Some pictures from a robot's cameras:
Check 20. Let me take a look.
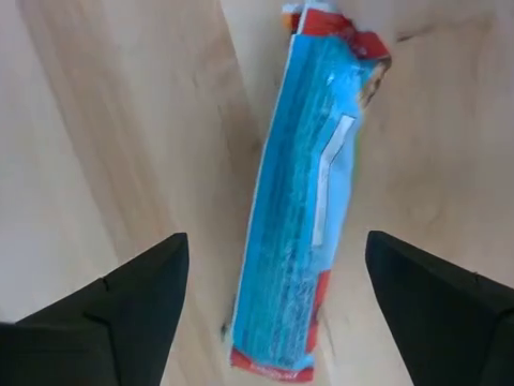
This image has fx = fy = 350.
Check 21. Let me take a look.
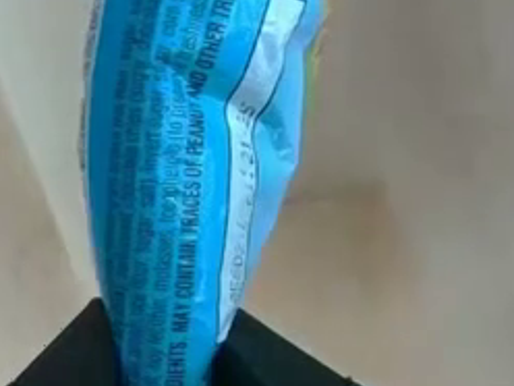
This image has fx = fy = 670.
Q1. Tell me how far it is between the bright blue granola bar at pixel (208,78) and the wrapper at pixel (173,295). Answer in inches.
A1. 1.0 inches.

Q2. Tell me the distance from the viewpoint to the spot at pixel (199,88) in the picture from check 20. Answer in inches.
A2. 5.2 inches.

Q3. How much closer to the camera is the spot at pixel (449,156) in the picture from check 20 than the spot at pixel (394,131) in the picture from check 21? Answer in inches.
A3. 2.5 inches.

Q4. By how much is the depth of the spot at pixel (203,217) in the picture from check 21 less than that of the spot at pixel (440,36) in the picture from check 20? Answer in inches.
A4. 1.5 inches.

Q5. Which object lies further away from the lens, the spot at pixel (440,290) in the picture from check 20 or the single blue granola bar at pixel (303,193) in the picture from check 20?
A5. The single blue granola bar at pixel (303,193) in the picture from check 20.

